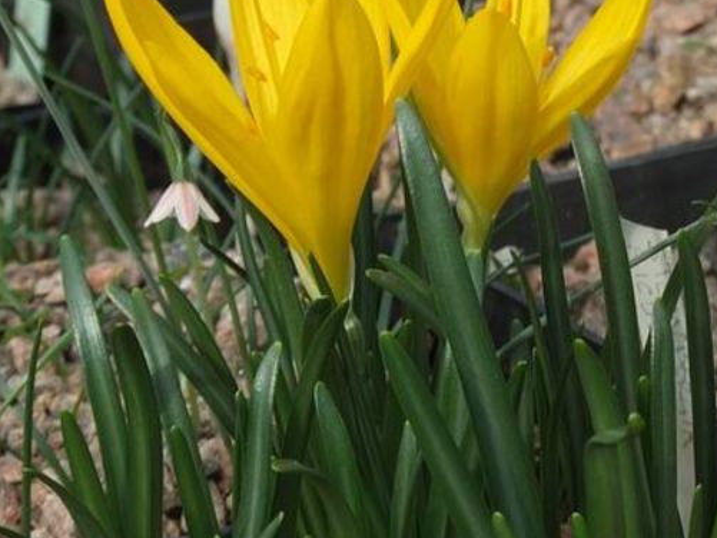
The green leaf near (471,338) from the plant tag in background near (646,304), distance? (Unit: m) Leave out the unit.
0.064
